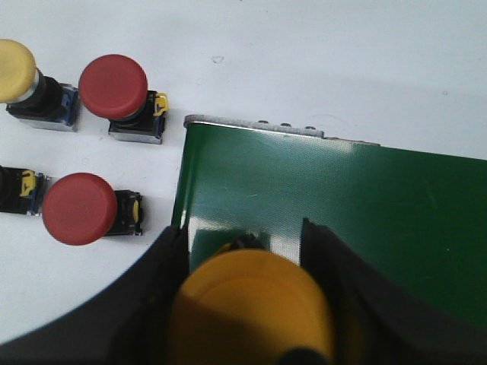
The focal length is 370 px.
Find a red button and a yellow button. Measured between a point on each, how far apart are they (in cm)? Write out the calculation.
Red button: at (80, 203), depth ≈ 19.6 cm
Yellow button: at (17, 62), depth ≈ 21.0 cm
Difference across the image ≈ 8.7 cm
Depth difference = 21.0 − 19.6 = 1.4 cm
Distance = √(difference across the image² + depth difference²) = √(8.7² + 1.4²) = 8.8 cm
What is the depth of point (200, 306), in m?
0.090
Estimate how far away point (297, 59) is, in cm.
29.9
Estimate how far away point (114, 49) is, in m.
0.296
